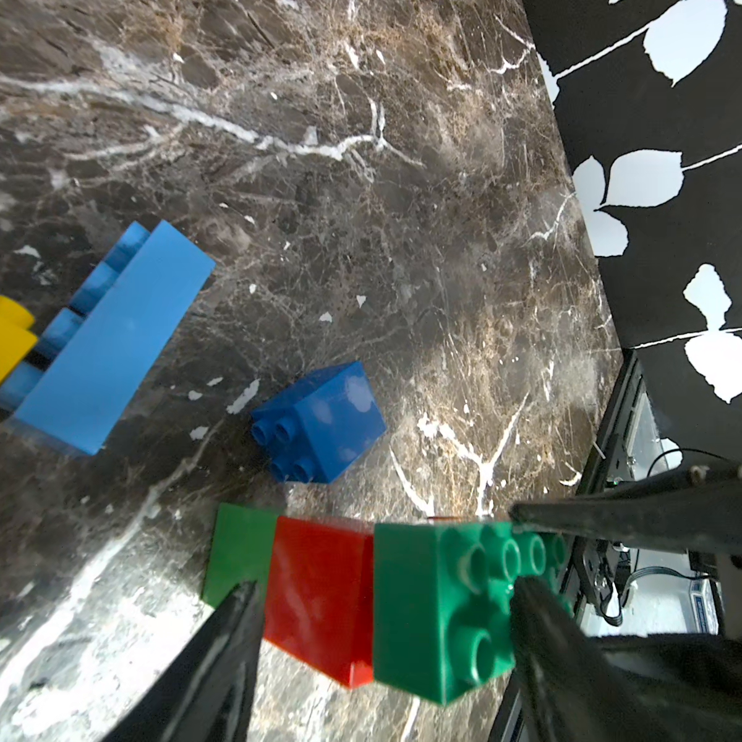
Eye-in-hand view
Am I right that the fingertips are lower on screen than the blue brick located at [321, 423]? yes
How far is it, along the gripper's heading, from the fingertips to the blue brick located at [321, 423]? 6.8 centimetres
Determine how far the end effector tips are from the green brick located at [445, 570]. 1.7 centimetres
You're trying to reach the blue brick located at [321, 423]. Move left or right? left
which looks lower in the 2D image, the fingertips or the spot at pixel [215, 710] the spot at pixel [215, 710]
